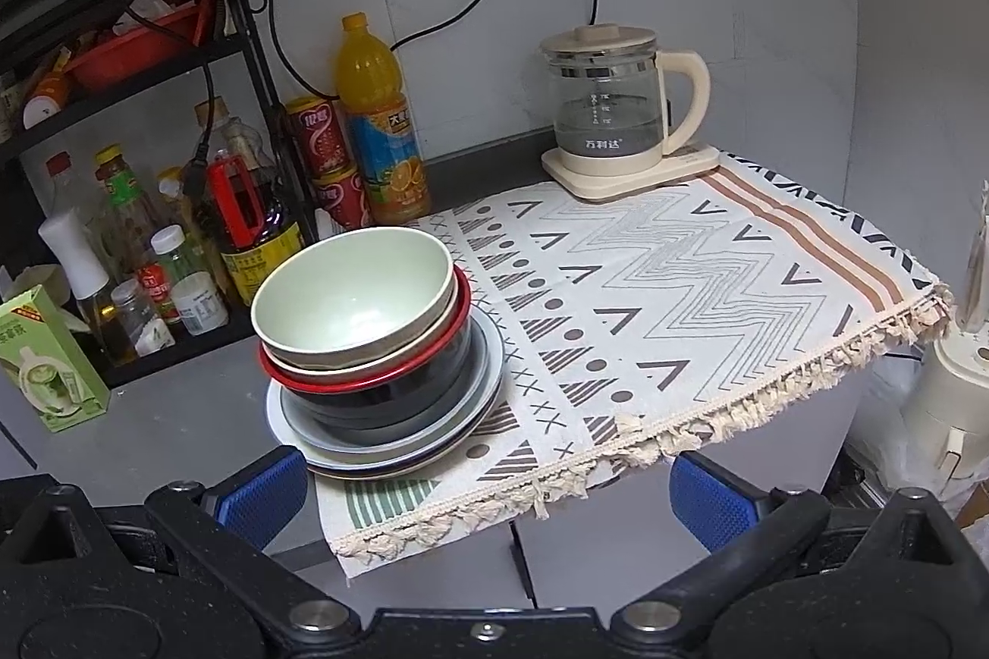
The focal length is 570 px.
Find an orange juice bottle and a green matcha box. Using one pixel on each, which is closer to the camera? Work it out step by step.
Orange juice bottle: at (366, 67), depth ≈ 59.9 cm
Green matcha box: at (29, 338), depth ≈ 45.5 cm
Depths: 45.5 < 59.9
Answer: green matcha box
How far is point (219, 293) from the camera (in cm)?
60.2
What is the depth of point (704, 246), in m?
0.56
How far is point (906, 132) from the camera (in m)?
0.87
